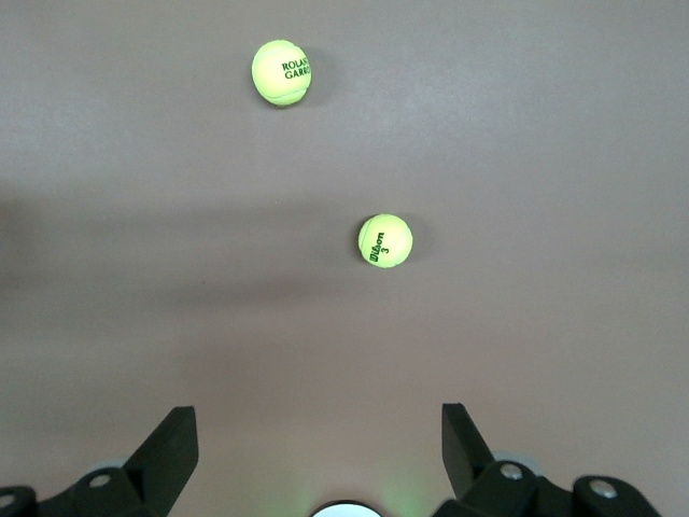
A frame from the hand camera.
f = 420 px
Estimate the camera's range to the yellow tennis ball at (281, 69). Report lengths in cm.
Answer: Approximately 45.9 cm.
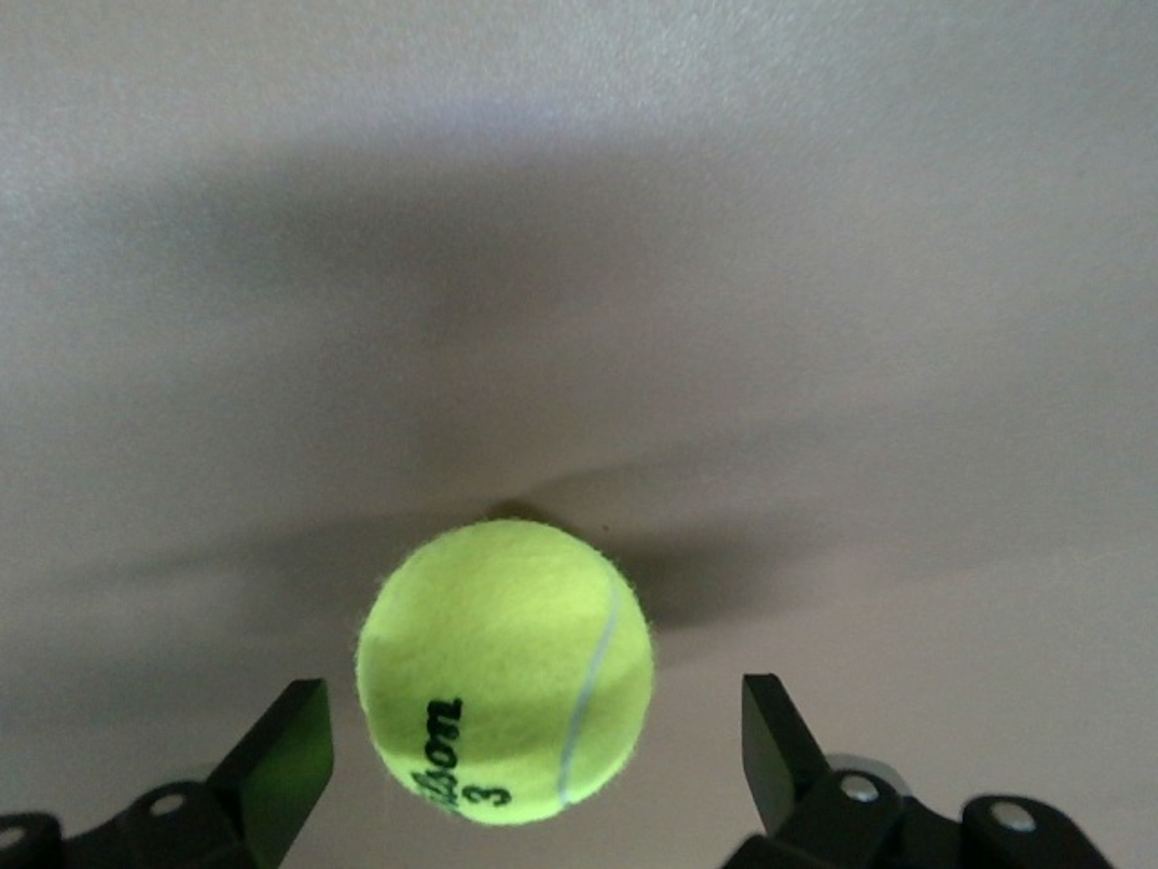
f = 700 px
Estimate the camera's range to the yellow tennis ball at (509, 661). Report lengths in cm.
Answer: Approximately 14.1 cm.
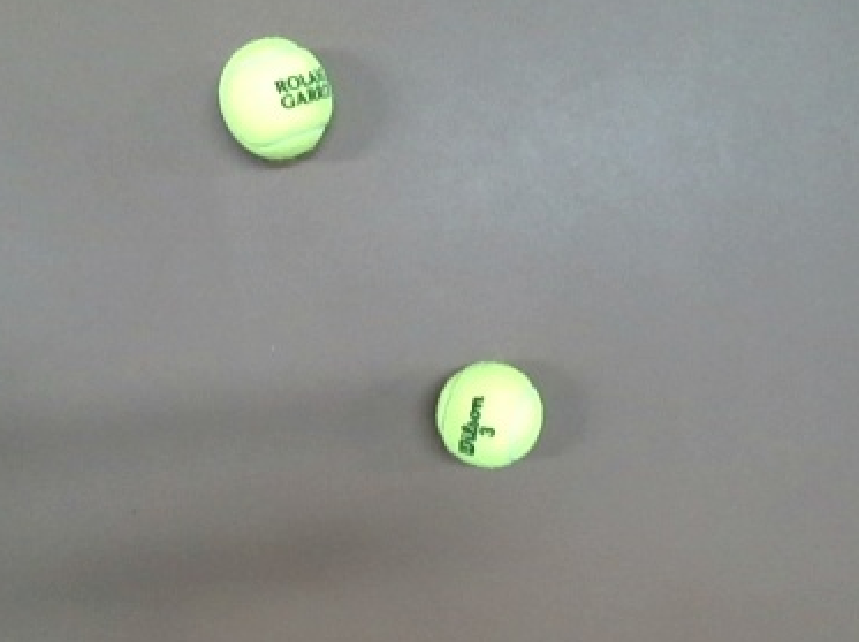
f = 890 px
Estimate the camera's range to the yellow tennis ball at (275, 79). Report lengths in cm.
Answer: Approximately 51.6 cm.
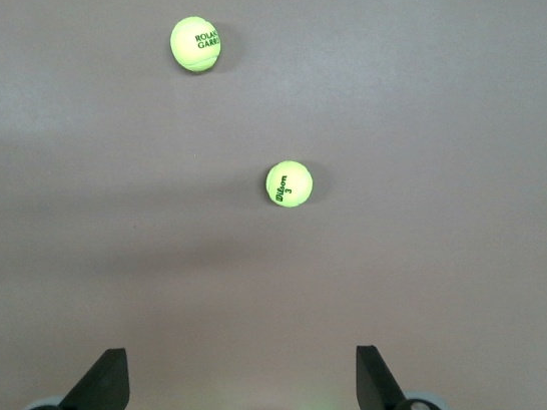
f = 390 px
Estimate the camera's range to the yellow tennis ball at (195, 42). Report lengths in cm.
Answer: Approximately 51.2 cm.
